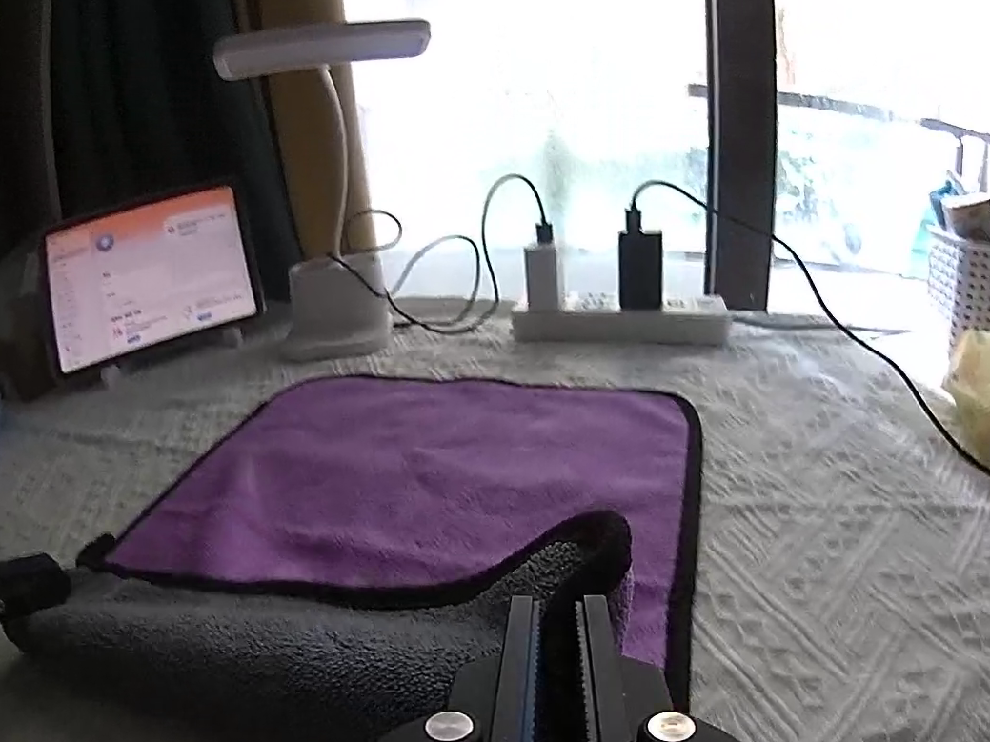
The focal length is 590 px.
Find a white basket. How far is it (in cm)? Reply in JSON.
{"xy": [988, 288], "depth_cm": 37.9}
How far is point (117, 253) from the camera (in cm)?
46.5
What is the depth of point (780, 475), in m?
0.30
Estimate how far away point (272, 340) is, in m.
0.54
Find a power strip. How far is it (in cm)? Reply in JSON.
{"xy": [591, 317], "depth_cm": 49.5}
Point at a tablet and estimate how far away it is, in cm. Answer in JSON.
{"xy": [146, 274], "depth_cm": 48.5}
